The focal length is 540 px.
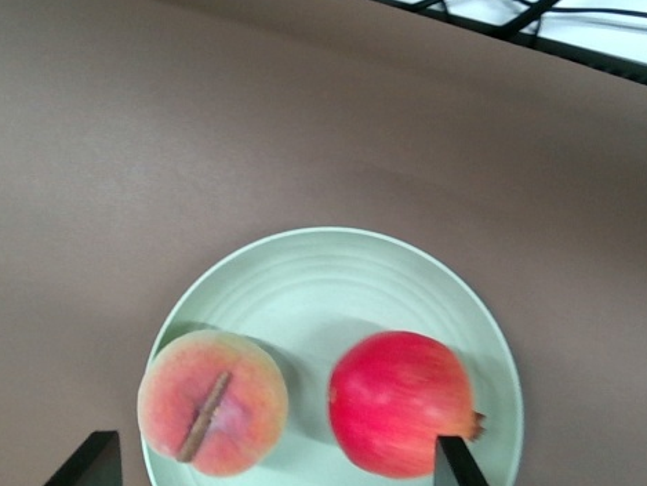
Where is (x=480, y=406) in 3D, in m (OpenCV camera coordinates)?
(0.096, 0.100, 0.325)

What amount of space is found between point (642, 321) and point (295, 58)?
10.97 inches

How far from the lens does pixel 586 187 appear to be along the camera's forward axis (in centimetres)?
34.3

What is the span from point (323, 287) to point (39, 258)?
0.621 ft

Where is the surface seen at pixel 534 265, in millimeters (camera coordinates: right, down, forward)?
(134, 15, 340)

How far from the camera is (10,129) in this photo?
357 millimetres

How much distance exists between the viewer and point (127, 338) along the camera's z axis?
0.34 m

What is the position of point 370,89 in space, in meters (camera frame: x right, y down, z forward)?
(0.031, -0.101, 0.351)

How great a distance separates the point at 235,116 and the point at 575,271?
0.792 ft

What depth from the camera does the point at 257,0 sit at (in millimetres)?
357

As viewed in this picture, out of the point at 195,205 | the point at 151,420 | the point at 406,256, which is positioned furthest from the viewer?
the point at 195,205

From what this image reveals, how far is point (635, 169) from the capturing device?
34.3cm

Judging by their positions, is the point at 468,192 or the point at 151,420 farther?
the point at 468,192

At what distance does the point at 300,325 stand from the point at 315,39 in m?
0.19

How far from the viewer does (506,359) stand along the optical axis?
1.039 ft

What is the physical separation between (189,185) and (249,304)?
8.8cm

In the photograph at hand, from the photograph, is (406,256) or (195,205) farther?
(195,205)

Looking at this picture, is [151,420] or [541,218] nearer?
[151,420]

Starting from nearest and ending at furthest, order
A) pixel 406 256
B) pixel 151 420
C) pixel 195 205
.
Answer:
pixel 151 420
pixel 406 256
pixel 195 205

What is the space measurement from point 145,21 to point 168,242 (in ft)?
0.49

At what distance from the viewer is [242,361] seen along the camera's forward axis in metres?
0.28

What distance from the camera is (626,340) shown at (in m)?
0.34

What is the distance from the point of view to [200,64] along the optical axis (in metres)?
0.36
